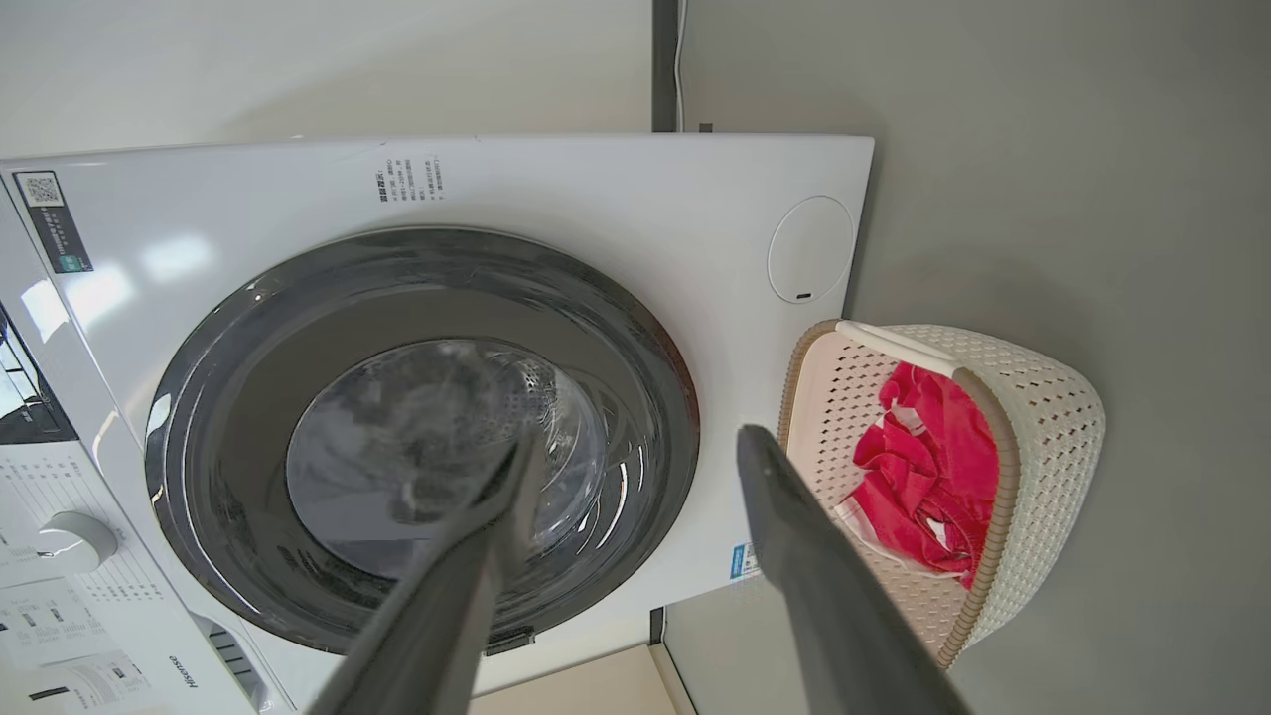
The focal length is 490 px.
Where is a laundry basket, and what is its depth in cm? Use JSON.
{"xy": [1035, 398], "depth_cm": 32.0}
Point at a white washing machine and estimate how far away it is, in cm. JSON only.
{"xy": [249, 286], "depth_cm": 35.1}
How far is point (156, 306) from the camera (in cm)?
36.5
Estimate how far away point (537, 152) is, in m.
0.390
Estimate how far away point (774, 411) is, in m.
0.603
